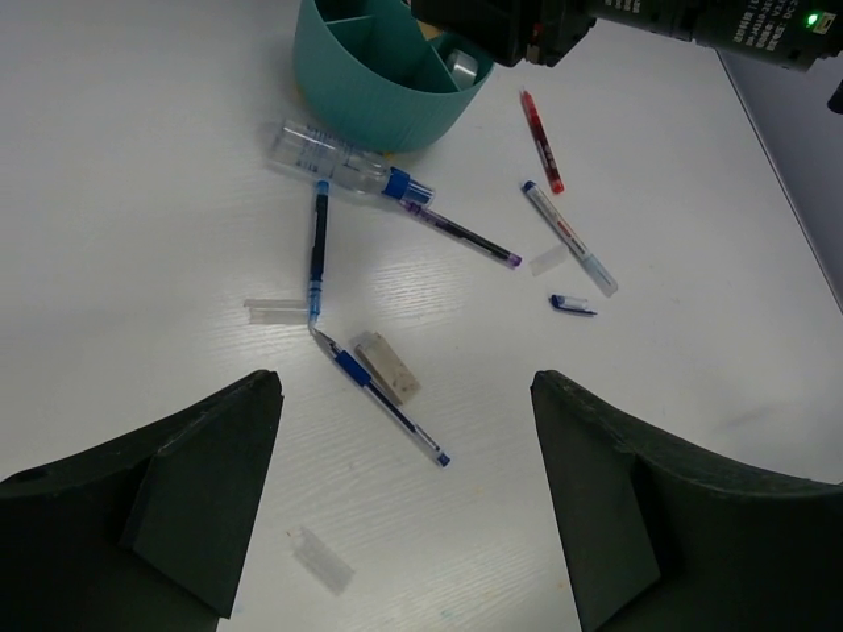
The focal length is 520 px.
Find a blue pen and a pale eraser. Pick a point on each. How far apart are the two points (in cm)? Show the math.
Blue pen: pixel (344, 358), depth ≈ 36.5 cm
Pale eraser: pixel (373, 349), depth ≈ 37.4 cm
Difference in the image plane ≈ 2.1 cm
Depth difference = 37.4 − 36.5 = 0.9 cm
Distance = √(difference in the image plane² + depth difference²) = √(2.1² + 0.9²) = 2.3 cm
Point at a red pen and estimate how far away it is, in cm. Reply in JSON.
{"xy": [528, 104], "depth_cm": 52.6}
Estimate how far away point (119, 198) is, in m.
0.342
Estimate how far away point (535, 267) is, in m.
0.469
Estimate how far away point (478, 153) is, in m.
0.484
